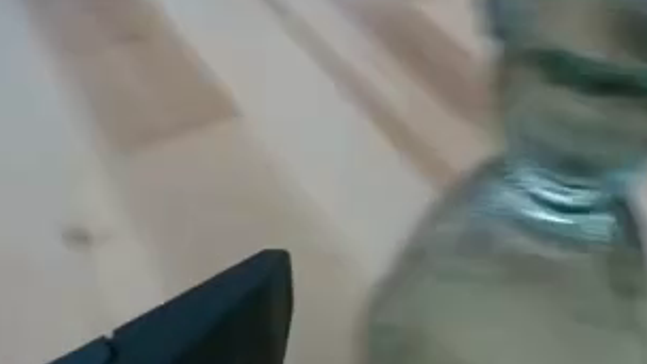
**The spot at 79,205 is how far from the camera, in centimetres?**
20.0 centimetres from the camera.

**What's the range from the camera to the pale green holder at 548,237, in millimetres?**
It's 123 millimetres away.

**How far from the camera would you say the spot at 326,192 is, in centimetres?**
Somewhere near 20.2 centimetres.

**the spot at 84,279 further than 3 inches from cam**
Yes.

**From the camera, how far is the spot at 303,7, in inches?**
About 10.9 inches from the camera.

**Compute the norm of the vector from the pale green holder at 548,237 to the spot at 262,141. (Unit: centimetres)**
Close to 11.4 centimetres.

